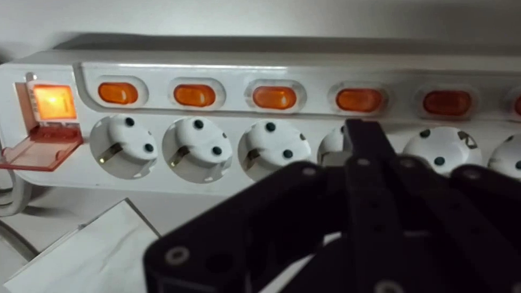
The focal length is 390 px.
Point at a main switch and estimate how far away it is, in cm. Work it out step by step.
Location: (55, 102)
Edges: (35, 102), (73, 100)
Size in the image = sqrt((73 - 35)^2 + (102 - 100)^2) = 38 px
Physical size ≈ 2.1 cm
Distance from the camera = focal length * physical size / size in the image = 390 * 2.1 / 38 = 21.6 cm
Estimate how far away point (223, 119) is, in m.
0.20
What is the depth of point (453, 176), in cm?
12.3
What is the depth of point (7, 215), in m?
0.27
